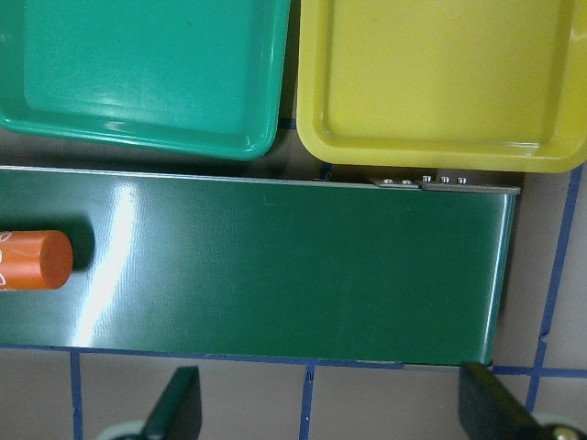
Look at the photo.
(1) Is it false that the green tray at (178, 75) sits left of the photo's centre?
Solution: no
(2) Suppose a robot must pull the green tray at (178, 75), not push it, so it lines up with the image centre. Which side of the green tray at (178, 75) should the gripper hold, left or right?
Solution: right
